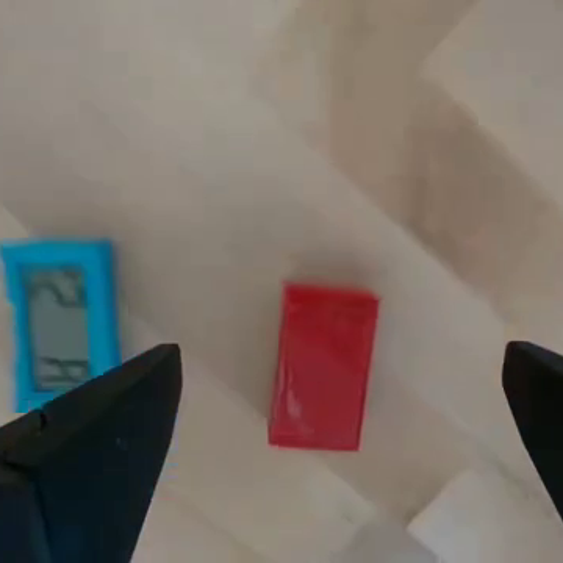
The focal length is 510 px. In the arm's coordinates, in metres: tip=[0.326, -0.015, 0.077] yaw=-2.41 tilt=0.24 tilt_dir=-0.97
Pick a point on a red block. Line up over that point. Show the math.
Red block: at (329, 315)
Where the gripper would land: (324, 303)
Error right in the picture: about 0.002 m
Error up in the picture: about -0.005 m
Picture right, in the arm's axes = (cos(yaw), sin(yaw)) = (cos(-2.41), sin(-2.41)) = (-0.744, -0.668)
Picture up, in the arm's axes = (-sin(yaw), cos(yaw)) = (0.668, -0.744)
Move = error right * picture right + error up * picture up = 0.002 * (-0.744, -0.668) + (-0.005) * (0.668, -0.744) = (-0.005, 0.002) m
Goal = tip + move = (0.326, -0.015) + (-0.005, 0.002) = (0.321, -0.013) m
Length of the move = sqrt((-0.005)^2 + 0.002^2) = 0.005 m
Already lined up (within 0.02 m)? 0.005 < 0.02, so yes
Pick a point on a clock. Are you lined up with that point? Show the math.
Clock: at (58, 271)
Where the gripper would land: (324, 303)
Error right in the picture: about -0.094 m
Error up in the picture: about 0.012 m
Picture right, in the arm's axes = (cos(yaw), sin(yaw)) = (cos(-2.41), sin(-2.41)) = (-0.744, -0.668)
Picture up, in the arm's axes = (-sin(yaw), cos(yaw)) = (0.668, -0.744)
Move = error right * picture right + error up * picture up = -0.094 * (-0.744, -0.668) + 0.012 * (0.668, -0.744) = (0.078, 0.054) m
Goal = tip + move = (0.326, -0.015) + (0.078, 0.054) = (0.404, 0.039) m
Length of the move = sqrt(0.078^2 + 0.054^2) = 0.095 m
Lined up (within 0.02 m)? 0.095 >= 0.02, so no
